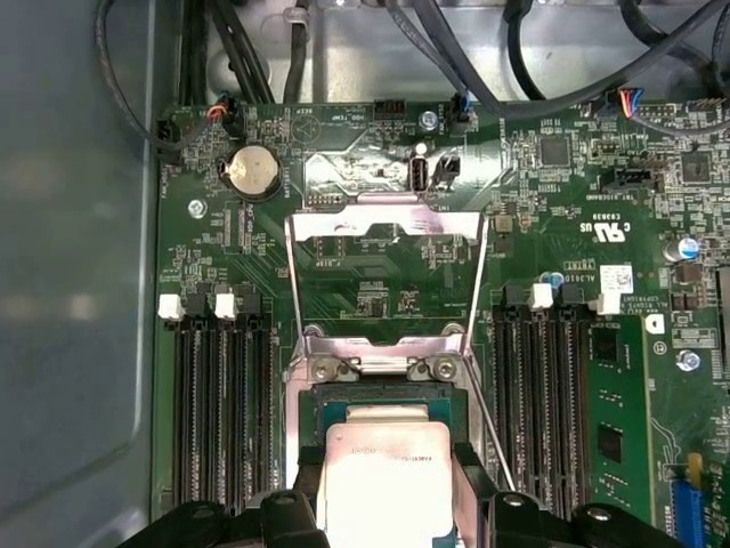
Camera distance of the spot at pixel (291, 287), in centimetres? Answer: around 18.0 centimetres
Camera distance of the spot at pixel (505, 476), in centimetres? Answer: around 17.2 centimetres
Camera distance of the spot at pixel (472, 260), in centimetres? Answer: around 18.2 centimetres
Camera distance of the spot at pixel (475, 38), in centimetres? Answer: around 20.5 centimetres
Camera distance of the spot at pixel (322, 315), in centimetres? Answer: around 17.9 centimetres
